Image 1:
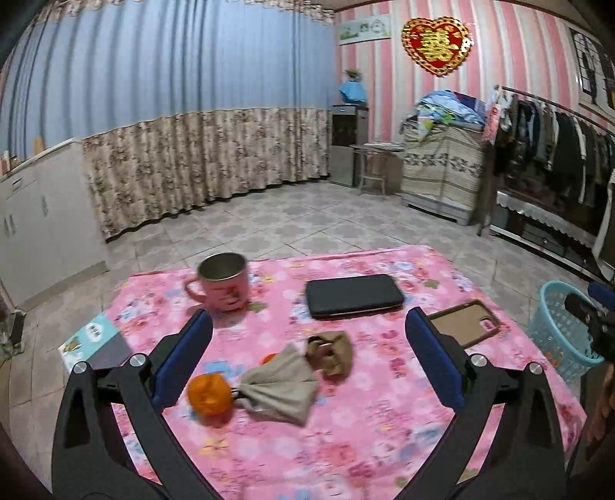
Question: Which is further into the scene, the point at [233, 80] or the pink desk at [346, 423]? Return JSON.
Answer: {"answer": "point at [233, 80]"}

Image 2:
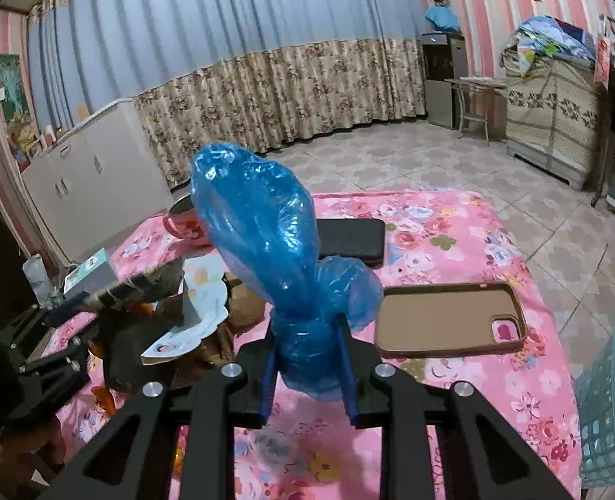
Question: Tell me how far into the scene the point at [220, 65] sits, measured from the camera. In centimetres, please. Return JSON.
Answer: {"answer_cm": 169}

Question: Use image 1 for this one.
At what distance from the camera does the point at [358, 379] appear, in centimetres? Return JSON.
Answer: {"answer_cm": 24}

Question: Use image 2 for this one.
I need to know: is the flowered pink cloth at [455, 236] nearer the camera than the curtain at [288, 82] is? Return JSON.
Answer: {"answer": true}

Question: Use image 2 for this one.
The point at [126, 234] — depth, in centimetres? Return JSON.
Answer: {"answer_cm": 161}

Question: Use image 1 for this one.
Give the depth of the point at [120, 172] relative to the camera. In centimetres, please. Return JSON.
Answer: {"answer_cm": 151}

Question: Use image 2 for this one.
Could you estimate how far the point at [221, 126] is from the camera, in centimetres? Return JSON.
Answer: {"answer_cm": 202}

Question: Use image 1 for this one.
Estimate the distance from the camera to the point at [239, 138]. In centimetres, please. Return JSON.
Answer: {"answer_cm": 223}

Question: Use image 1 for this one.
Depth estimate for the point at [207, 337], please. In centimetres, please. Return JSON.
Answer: {"answer_cm": 10}

